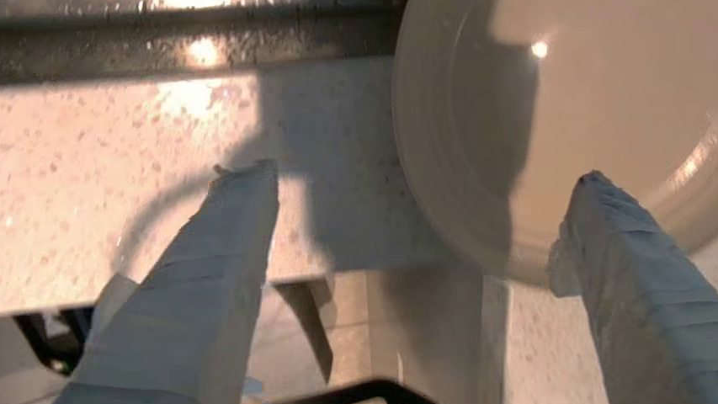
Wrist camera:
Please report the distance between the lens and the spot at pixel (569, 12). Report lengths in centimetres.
23.9 centimetres

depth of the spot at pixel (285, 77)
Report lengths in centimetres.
23.5 centimetres

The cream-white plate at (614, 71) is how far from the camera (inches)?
9.8 inches

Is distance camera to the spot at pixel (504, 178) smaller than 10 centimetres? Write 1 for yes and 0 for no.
0

